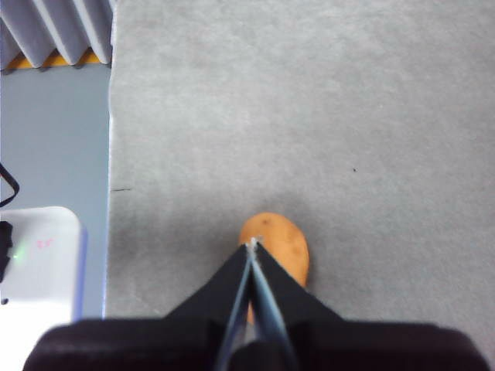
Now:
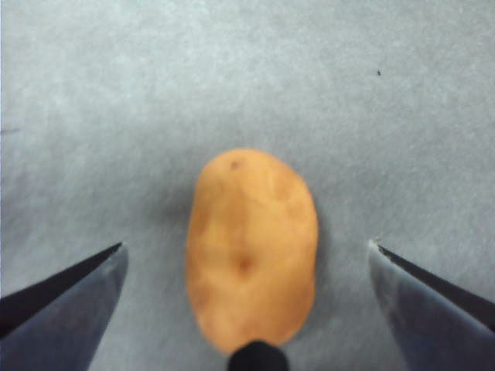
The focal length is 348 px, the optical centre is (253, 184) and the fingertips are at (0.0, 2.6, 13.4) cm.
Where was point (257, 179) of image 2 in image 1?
[277, 231]
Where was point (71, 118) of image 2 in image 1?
[163, 184]
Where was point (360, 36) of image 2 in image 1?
[344, 145]
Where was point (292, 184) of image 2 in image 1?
[296, 235]
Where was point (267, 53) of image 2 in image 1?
[285, 152]
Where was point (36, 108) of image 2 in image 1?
[142, 176]
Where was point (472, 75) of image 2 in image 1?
[415, 175]
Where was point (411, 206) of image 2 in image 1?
[368, 255]
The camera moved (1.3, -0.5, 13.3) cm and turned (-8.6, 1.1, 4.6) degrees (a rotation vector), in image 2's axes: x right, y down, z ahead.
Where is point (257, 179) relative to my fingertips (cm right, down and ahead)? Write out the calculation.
Same point in image 1: (277, 231)
Lens distortion: small, but there's too little parallax to triangulate reliably
Depth ≈ 14.8 cm
Right of the camera = (x - centre x) × depth / focal length = (257 - 253) × 14.8 / 348 = 0.2 cm
Down from the camera = (y - centre y) × depth / focal length = (179 - 184) × 14.8 / 348 = -0.2 cm
Offset = (right, down, depth) - fingertips = (0.2, -0.2, 14.8) - (0.0, 2.6, 13.4) = (0.2, -2.8, 1.4) cm
Would closing now pinch that exact spot? no
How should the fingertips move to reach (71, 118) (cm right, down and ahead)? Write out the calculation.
Same point in image 1: (163, 184)
Lens distortion: small
With the camera's turn undone = (163, 184) rotated by (8.6, -1.1, -4.6) degrees = (153, 139)
Shift in x = 153 - 71 = 82 px
Pixels from centre = 153 - 253 = -100 px
Depth = (focal length × move right - pixels from centre × move ahead) / shift = (348 × 1.3 - (-100) × 13.3) / 82 = (452.4 - (-1330)) / 82 = 1782.4 / 82 = 21.7 cm
Right of the camera = (x - centre x) × depth / focal length = (71 - 253) × 21.7 / 348 = -11.3 cm
Down from the camera = (y - centre y) × depth / focal length = (118 - 184) × 21.7 / 348 = -4.1 cm
Offset = (right, down, depth) - fingertips = (-11.3, -4.1, 21.7) - (0.0, 2.6, 13.4) = (-11.3, -6.7, 8.3) cm
Would closing now pinch that exact spot? no
